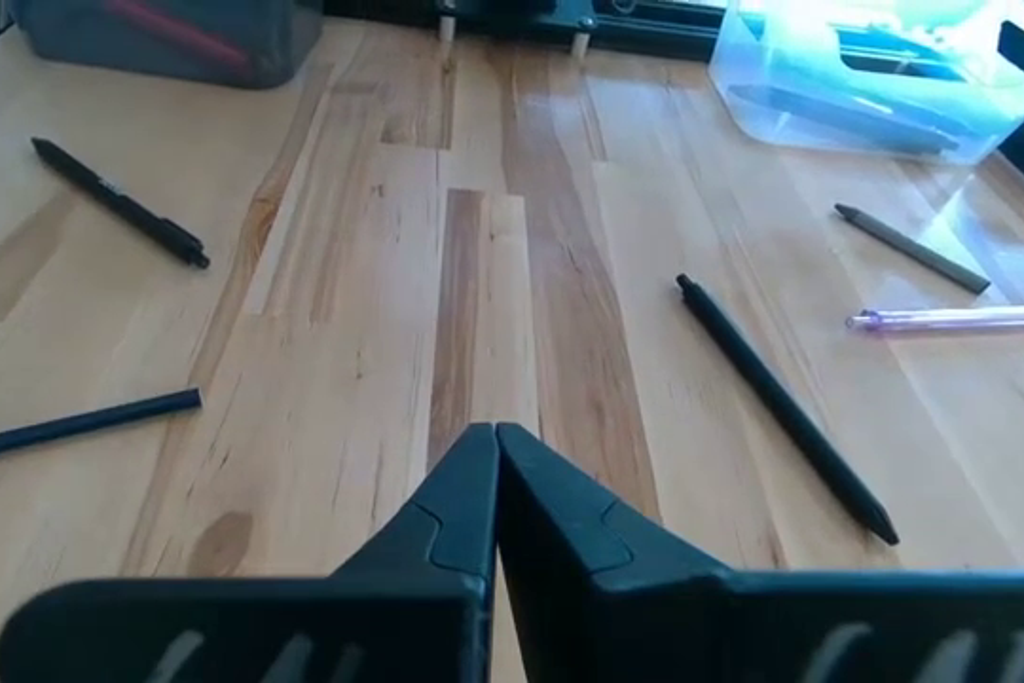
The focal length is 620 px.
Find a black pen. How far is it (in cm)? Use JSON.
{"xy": [167, 234], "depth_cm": 29.1}
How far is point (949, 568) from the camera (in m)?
0.224
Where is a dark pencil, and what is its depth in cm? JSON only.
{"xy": [844, 484], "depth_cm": 23.8}
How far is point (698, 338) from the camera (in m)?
0.291
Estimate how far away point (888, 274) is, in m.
0.340
